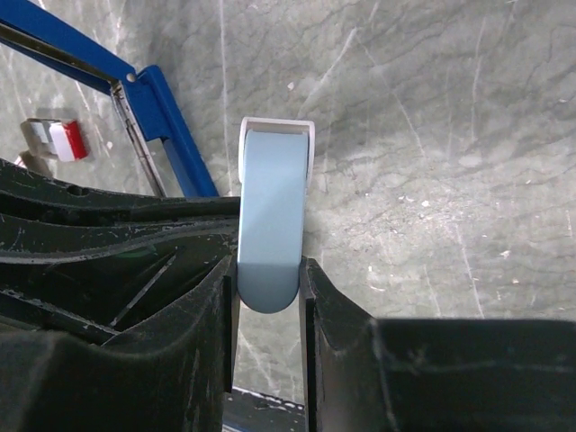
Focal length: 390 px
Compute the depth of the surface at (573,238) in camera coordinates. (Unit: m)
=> 0.167
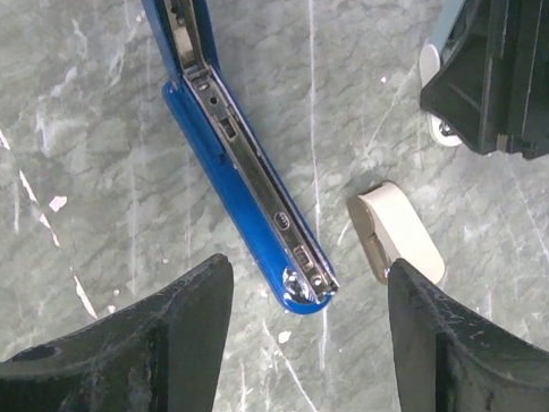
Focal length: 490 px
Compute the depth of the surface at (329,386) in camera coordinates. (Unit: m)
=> 0.298
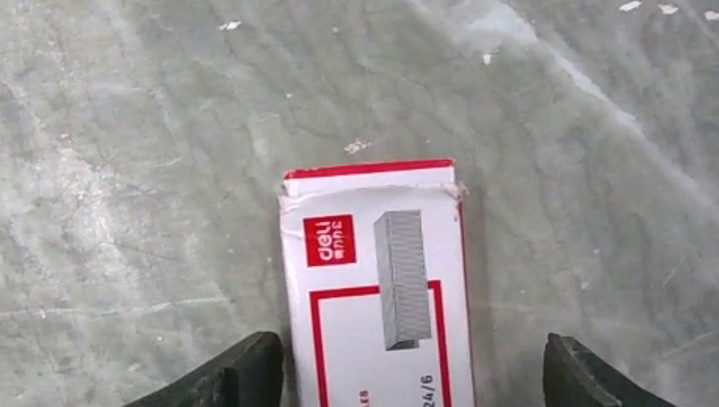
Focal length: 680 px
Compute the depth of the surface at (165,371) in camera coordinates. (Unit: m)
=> 0.156
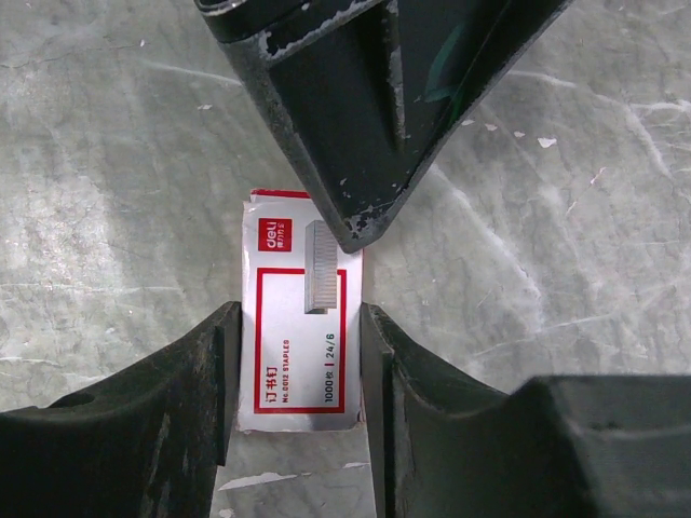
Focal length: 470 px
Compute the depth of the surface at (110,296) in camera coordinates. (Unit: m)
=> 0.147
